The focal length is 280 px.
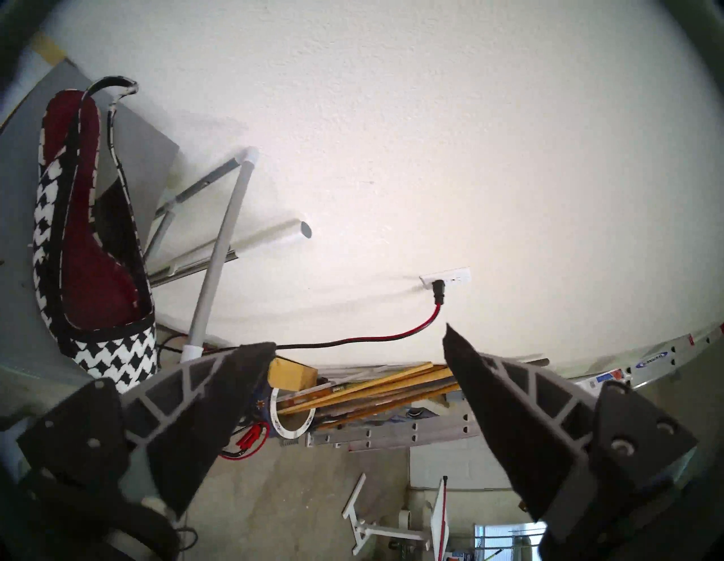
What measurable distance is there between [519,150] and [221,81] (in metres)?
0.386

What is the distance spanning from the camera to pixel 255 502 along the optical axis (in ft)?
4.362

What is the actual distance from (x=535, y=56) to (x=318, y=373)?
1666 millimetres

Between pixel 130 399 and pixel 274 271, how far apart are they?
599mm

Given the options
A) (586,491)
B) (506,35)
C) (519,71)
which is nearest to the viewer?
(586,491)

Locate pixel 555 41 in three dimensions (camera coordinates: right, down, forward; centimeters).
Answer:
(20.8, -24.6, 22.1)

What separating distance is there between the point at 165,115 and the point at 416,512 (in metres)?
4.384

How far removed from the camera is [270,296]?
2.485 ft

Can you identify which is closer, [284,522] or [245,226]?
[245,226]

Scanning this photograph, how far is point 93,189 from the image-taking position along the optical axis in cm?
17.8

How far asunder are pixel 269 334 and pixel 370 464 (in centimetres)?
230.0

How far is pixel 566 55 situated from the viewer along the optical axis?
0.231 meters

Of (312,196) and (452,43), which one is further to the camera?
(312,196)

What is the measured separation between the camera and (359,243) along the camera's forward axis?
1.761 ft

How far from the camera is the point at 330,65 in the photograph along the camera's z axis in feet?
0.895

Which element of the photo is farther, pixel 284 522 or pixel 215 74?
pixel 284 522

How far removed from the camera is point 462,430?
4.797 ft

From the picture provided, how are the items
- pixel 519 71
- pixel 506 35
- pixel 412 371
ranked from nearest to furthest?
pixel 506 35 → pixel 519 71 → pixel 412 371

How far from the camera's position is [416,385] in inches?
55.23

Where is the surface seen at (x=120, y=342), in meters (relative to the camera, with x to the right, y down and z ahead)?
(-0.173, 0.049, 0.175)

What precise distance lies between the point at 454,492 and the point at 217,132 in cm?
424.0

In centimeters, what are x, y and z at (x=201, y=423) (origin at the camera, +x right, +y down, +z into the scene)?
(-4.0, 3.8, 6.4)

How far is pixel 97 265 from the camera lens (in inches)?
7.28
